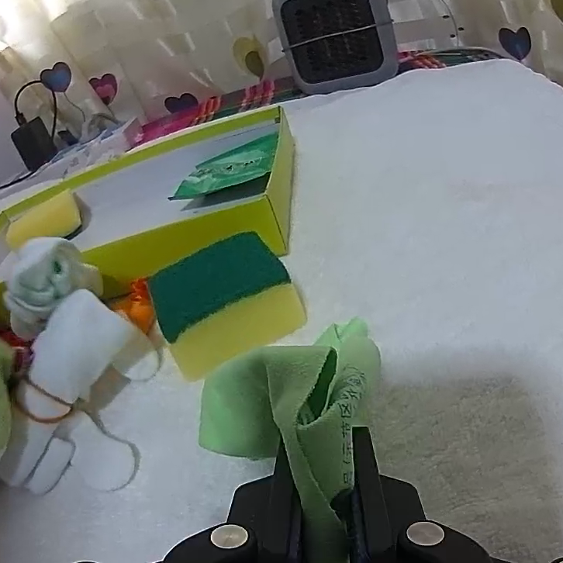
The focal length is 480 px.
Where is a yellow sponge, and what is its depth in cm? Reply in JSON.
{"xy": [56, 215], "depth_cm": 31.7}
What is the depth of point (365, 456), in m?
0.101
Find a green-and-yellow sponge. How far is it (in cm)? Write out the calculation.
Location: (225, 300)
Endpoints: (163, 332), (286, 270)
Span in the image = √((286 − 163)² + (332 − 270)²) = 138 px
Actual span ≈ 5.3 cm
Distance from the camera = focal length × actual span ÷ span in the image = 480 × 5.3 ÷ 138 = 18.4 cm
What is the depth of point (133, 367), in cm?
19.4
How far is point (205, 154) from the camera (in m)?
0.342
